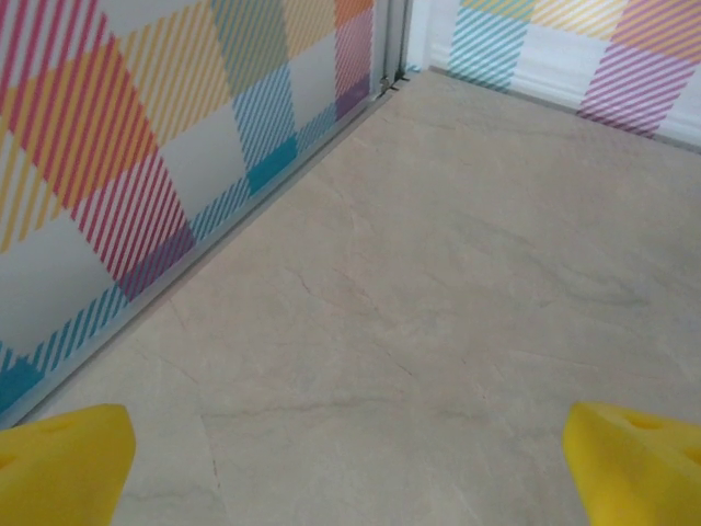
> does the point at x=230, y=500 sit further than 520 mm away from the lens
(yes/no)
no
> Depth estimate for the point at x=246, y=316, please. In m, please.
0.336 m
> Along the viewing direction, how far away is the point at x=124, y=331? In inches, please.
14.9 in
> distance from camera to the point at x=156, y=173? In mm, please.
359 mm
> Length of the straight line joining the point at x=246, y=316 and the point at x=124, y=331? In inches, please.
5.0 in
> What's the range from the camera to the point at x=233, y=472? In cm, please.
26.5 cm
